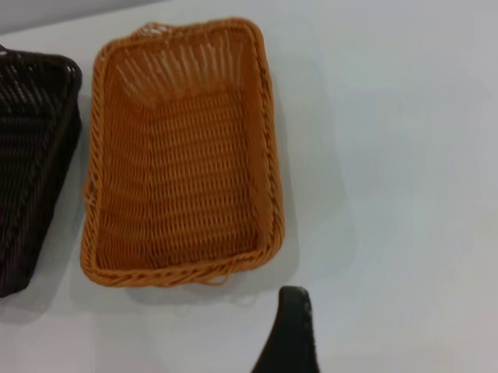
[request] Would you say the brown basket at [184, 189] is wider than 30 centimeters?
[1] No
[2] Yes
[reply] 1
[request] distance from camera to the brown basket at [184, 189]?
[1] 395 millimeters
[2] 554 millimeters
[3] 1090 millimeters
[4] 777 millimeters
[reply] 2
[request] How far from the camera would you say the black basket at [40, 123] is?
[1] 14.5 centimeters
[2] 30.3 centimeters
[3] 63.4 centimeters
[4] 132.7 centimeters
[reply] 3
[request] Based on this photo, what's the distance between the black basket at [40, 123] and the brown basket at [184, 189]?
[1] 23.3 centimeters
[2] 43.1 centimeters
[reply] 1
